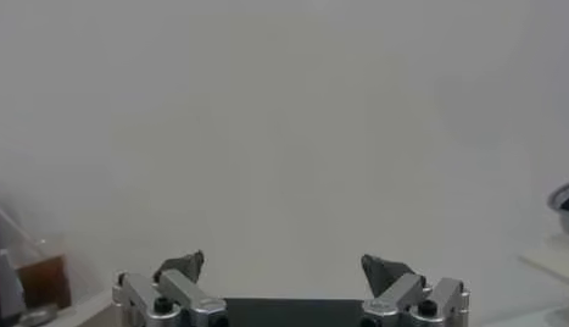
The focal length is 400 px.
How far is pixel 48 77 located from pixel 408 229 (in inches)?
26.63

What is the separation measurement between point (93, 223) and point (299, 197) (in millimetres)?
372

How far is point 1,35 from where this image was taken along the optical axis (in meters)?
0.70

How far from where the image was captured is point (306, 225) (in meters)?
0.67

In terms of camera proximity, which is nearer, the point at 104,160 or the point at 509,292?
the point at 509,292

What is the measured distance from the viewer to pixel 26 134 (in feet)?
2.32

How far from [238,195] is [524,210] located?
452mm

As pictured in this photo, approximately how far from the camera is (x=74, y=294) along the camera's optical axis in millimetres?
710

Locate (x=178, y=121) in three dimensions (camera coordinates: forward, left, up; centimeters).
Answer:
(67.9, 18.2, 7.2)

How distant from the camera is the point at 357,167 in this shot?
653 millimetres

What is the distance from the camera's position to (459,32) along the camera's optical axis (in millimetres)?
631

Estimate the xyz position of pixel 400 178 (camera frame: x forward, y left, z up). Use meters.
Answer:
(0.647, -0.184, -0.024)

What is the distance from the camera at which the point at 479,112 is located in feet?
2.07

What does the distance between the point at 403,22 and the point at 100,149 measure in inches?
21.78

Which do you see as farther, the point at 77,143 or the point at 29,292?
the point at 77,143

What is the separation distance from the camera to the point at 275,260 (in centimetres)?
67.2

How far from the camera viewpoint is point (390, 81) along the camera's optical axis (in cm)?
64.3

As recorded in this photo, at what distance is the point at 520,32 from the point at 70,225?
81.6 centimetres

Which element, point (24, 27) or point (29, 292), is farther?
point (24, 27)

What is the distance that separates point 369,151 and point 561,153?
28.6 cm

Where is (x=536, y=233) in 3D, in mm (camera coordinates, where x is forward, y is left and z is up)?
(632, -390, -108)
